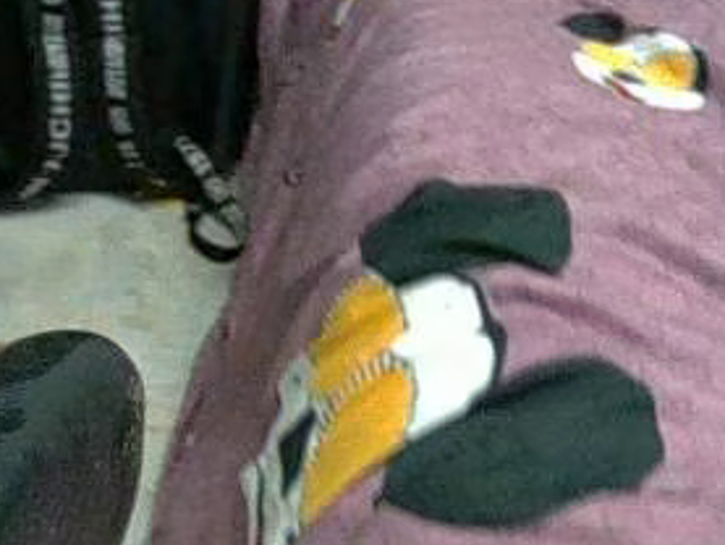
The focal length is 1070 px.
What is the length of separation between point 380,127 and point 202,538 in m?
0.252

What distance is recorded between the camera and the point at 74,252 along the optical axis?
3.769ft

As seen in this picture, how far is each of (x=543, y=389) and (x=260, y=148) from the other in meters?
0.808

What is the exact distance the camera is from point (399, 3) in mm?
788

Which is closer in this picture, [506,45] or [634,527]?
[634,527]

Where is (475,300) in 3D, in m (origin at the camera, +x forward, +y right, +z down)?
(0.450, 0.048, 0.012)

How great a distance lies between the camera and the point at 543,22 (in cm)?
77.9

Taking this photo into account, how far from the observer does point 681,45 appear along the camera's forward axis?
72.9 centimetres

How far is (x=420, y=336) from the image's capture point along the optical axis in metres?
0.443

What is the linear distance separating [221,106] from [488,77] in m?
0.606

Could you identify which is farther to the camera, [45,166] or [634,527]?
[45,166]

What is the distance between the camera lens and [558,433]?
36.8 centimetres

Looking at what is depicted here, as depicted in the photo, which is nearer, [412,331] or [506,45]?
[412,331]

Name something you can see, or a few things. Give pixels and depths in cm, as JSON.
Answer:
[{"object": "blanket", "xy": [613, 234], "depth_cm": 49.0}]

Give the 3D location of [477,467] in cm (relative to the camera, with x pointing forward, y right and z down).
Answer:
(36.0, 3.9, 6.7)

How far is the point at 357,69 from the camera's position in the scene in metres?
0.745

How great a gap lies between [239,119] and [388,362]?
0.839 m

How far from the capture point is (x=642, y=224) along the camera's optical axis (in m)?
0.491
